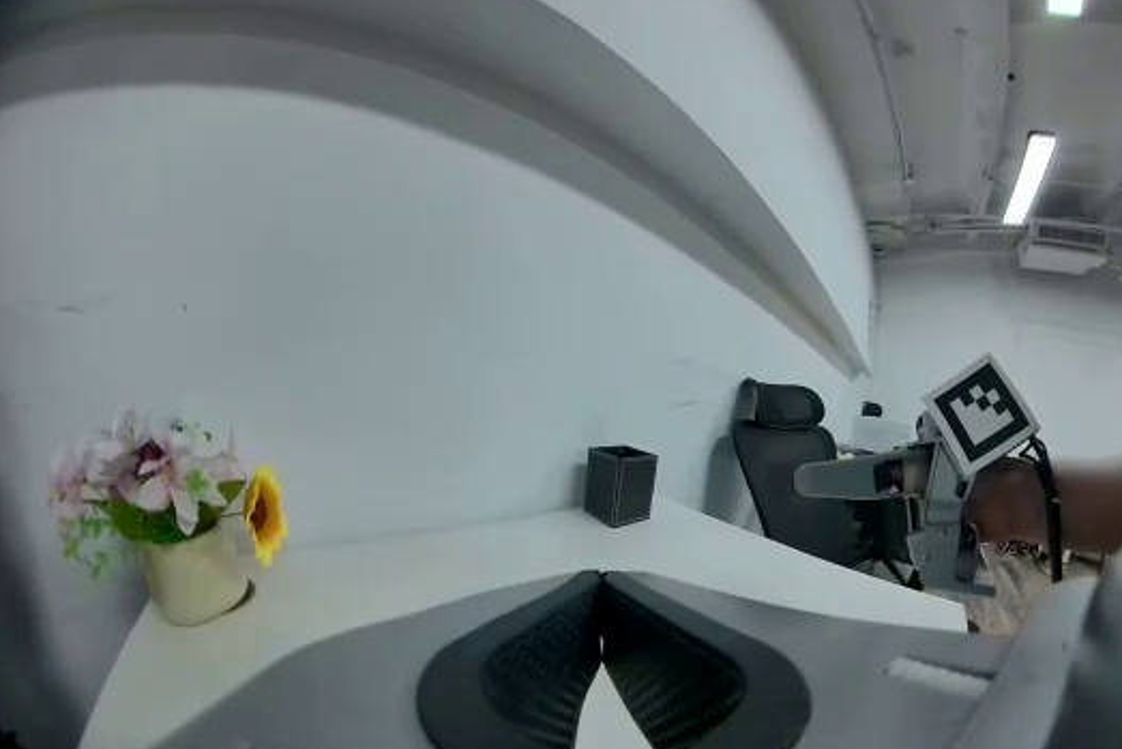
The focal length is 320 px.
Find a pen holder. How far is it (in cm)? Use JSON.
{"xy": [621, 486], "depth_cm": 50.5}
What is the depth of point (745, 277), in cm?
94.8
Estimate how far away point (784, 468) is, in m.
0.891
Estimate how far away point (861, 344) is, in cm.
222.1
